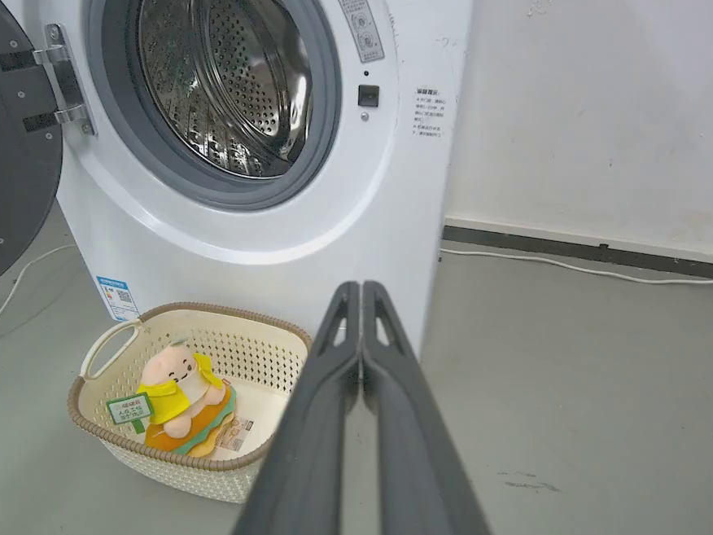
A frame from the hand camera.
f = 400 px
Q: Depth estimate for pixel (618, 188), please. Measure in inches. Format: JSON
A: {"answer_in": 35.8}
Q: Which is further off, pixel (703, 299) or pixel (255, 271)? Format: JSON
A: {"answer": "pixel (703, 299)"}
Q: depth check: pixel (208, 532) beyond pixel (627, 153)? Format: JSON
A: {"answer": false}
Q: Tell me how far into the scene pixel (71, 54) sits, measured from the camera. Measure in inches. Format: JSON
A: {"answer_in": 19.7}
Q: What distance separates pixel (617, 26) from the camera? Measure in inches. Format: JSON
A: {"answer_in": 29.3}
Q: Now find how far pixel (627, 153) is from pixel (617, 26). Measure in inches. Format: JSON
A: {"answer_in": 10.2}
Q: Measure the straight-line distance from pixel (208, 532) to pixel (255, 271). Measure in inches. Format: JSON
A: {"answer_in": 14.0}
